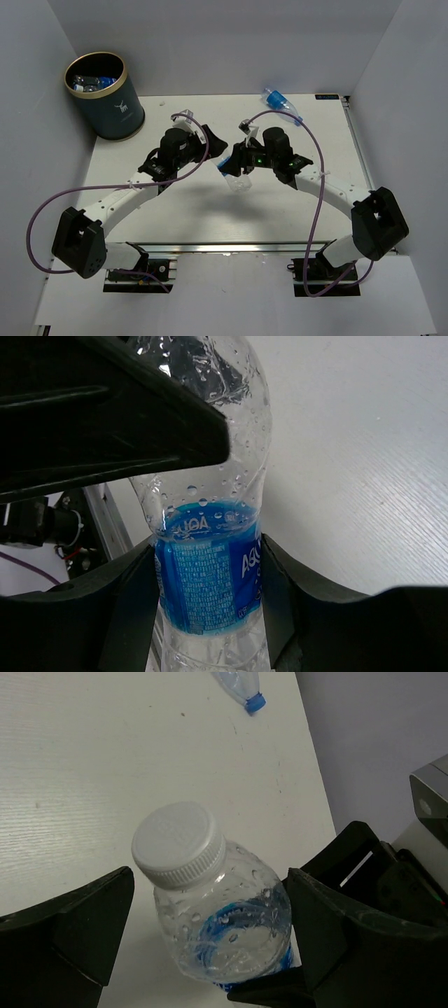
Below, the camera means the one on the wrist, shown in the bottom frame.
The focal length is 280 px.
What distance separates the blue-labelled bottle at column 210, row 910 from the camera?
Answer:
About 5.5 in from the camera.
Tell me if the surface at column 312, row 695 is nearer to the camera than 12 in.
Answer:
Nope.
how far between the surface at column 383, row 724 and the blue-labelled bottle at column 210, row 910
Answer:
About 26.6 in, straight-line.
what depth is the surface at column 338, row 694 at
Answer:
Its depth is about 26.5 in.
